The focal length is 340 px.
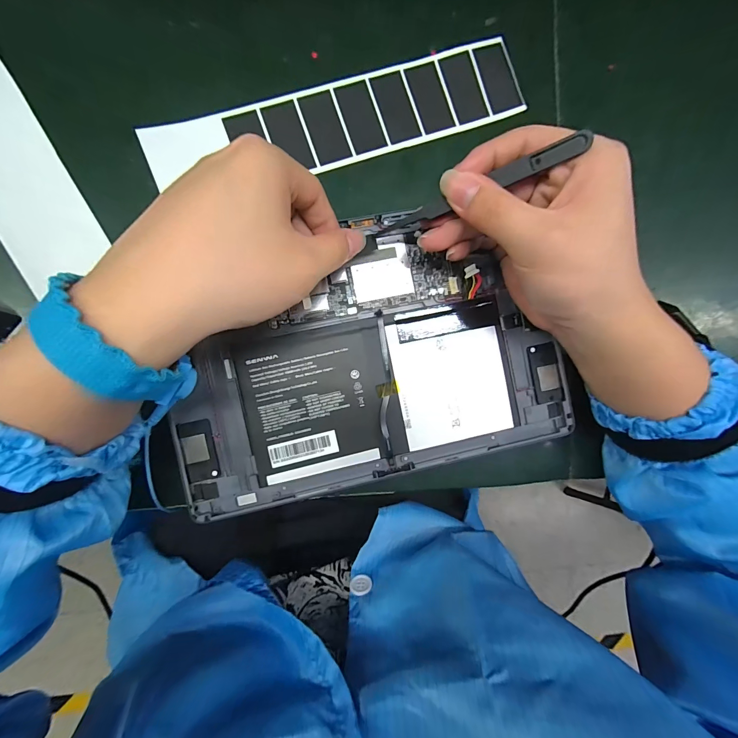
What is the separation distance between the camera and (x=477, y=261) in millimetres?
228

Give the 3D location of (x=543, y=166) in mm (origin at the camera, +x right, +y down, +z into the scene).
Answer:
(86, -100, 168)

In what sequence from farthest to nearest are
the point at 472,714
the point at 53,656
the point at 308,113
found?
the point at 53,656, the point at 308,113, the point at 472,714

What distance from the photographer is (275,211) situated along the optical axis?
0.147 metres

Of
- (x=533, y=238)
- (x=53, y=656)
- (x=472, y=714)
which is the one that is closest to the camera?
(x=533, y=238)

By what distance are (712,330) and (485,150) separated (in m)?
0.253

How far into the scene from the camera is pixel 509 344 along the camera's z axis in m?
0.232

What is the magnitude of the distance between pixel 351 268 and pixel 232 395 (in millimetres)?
110

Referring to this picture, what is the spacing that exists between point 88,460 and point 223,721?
6.93 inches

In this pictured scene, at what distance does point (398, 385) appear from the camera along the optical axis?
0.731 ft

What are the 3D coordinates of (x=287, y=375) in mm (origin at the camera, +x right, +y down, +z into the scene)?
(-52, 4, 216)

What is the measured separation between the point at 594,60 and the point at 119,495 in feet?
1.445

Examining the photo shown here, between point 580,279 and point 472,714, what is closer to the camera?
point 580,279

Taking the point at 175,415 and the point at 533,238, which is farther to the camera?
the point at 175,415

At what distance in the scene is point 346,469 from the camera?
0.723 feet

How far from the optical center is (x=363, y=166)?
24.8 cm

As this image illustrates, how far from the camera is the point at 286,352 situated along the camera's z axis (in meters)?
0.216

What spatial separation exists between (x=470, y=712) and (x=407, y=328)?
219 millimetres

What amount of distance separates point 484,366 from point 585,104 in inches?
8.66

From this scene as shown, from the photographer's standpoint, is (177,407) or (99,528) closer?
(99,528)

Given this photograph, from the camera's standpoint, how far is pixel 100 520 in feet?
0.548

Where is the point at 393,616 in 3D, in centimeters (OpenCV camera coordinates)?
(1.9, 19.3, 26.4)

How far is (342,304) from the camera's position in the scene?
0.220m
